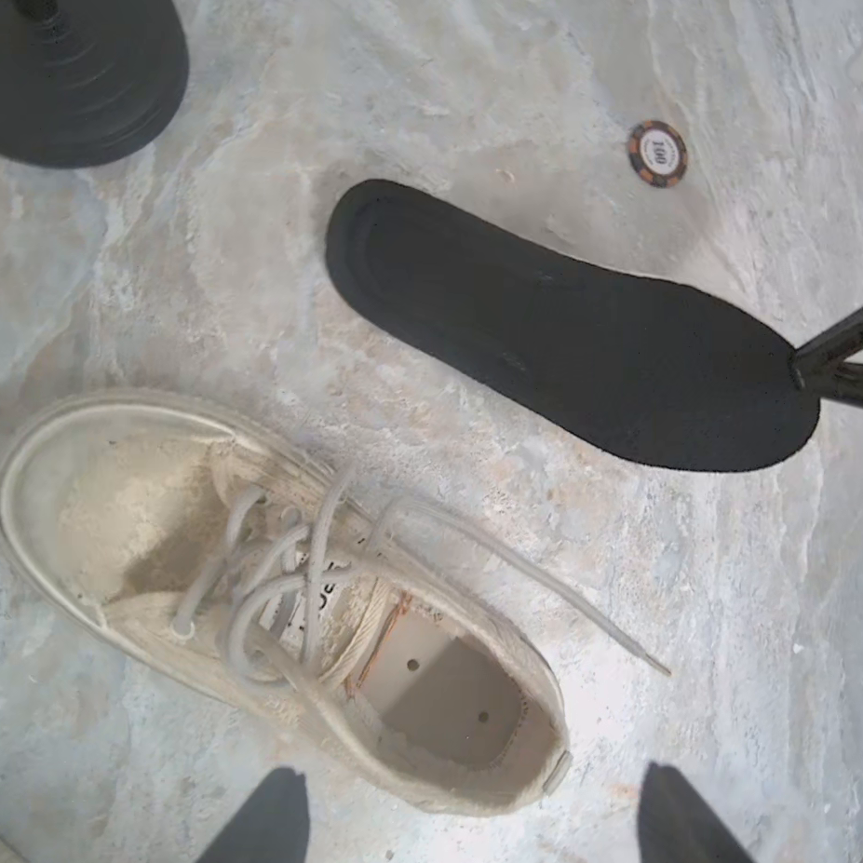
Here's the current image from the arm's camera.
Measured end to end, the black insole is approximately 9.6 in.
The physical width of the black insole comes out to 3.2 in.
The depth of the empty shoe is 8.0 in.
